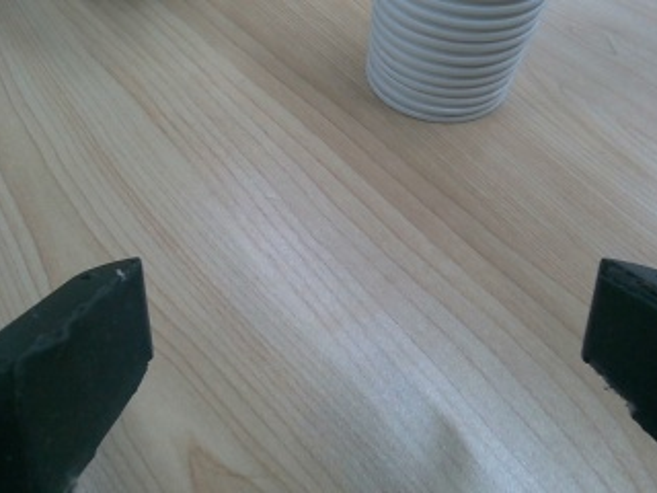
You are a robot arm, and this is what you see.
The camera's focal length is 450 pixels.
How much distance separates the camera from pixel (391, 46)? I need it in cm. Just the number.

19.3

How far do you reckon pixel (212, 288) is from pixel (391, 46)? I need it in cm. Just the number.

12.8

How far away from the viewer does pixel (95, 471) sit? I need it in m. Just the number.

0.126

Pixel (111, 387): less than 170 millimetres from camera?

yes

